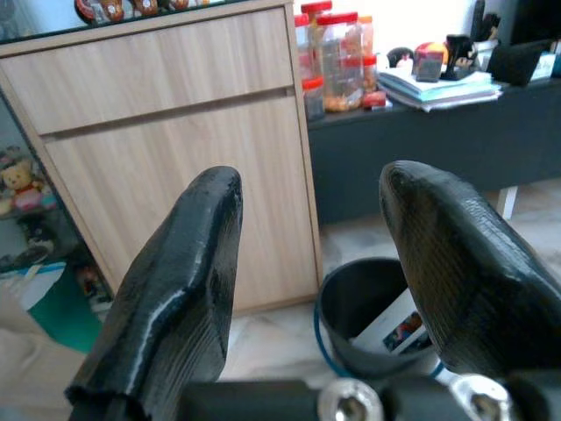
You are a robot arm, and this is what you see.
Please determine how far apart the white printed card at pixel (393, 330) and pixel (340, 359) are. (in meters)
Answer:
0.159 metres
Between pixel (279, 303) and pixel (111, 263), how far is it (meters)?
Answer:
0.457 metres
How far is pixel (231, 50) located from pixel (130, 157) (meters)?
Answer:
0.296 metres
